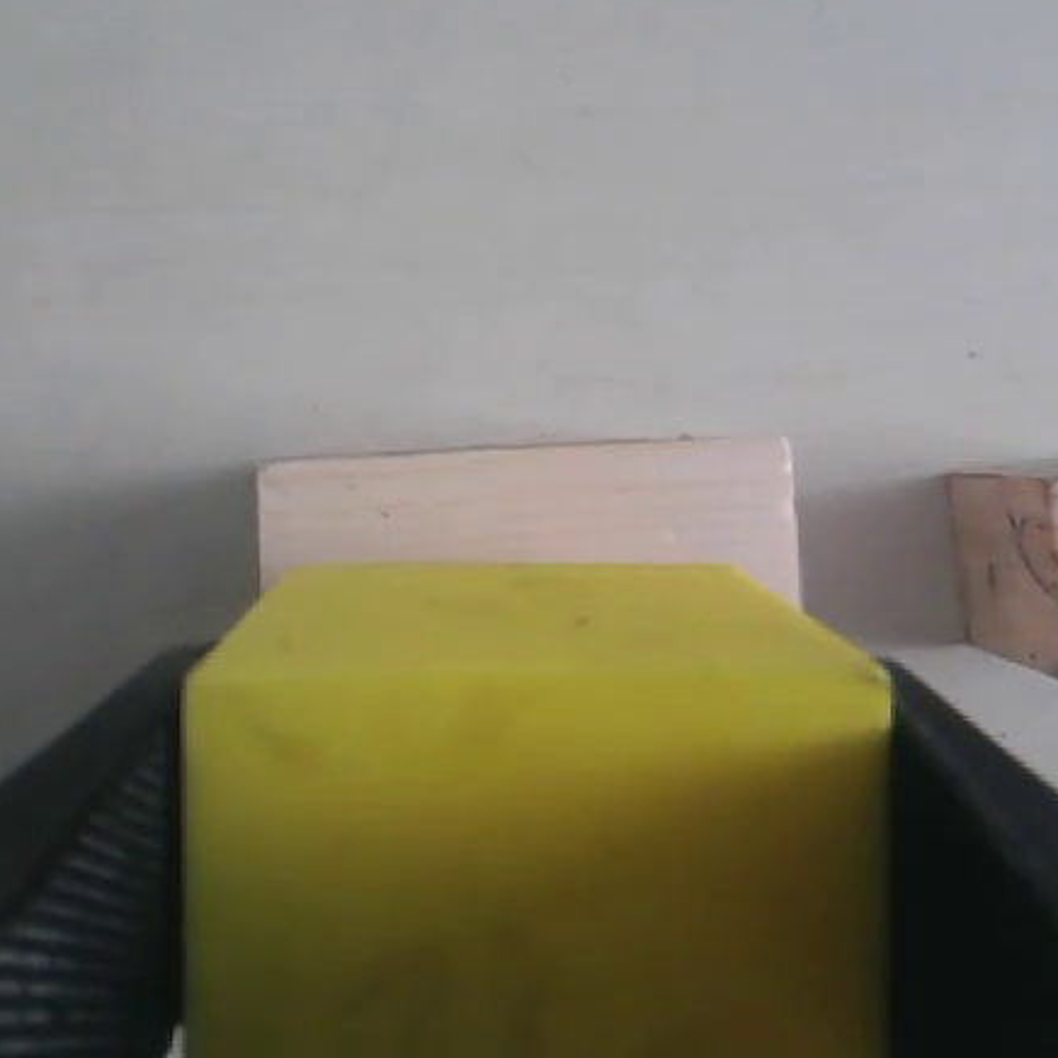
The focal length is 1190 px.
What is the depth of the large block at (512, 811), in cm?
9.7
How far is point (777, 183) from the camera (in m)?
0.26
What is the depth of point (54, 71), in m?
0.24
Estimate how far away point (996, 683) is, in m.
0.27
